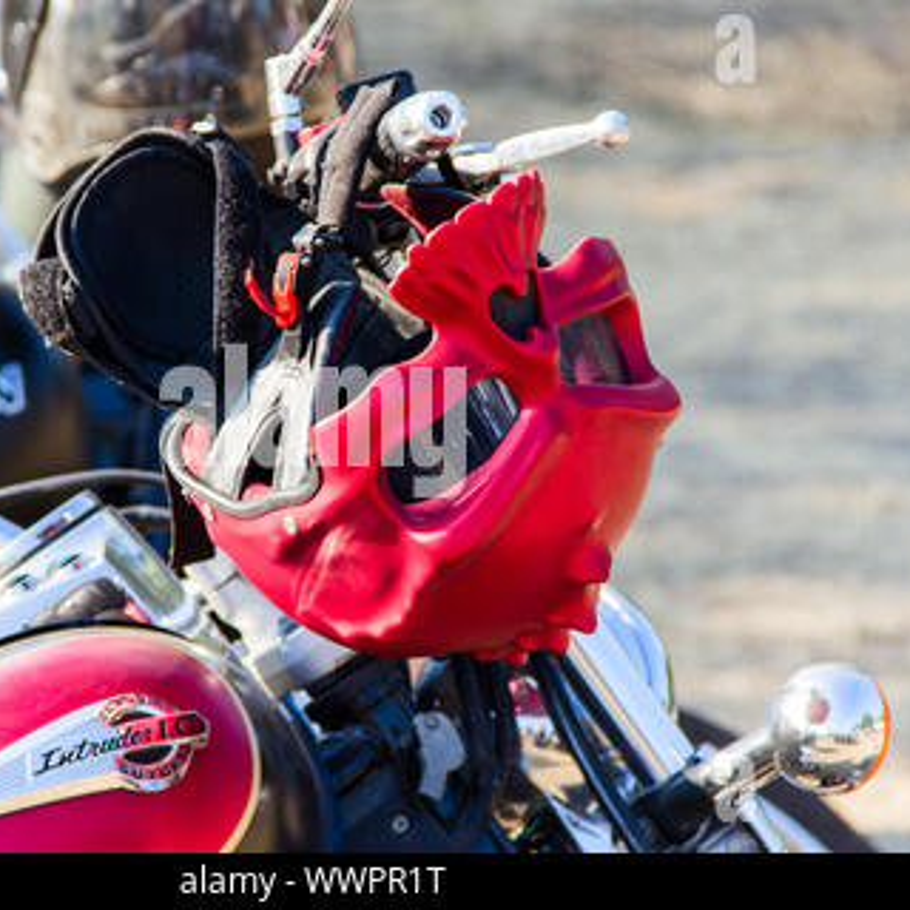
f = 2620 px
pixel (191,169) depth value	1.38 m
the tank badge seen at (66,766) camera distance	1.35 m
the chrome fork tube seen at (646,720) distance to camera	1.55 m
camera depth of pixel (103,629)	1.39 m
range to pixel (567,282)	1.33 m
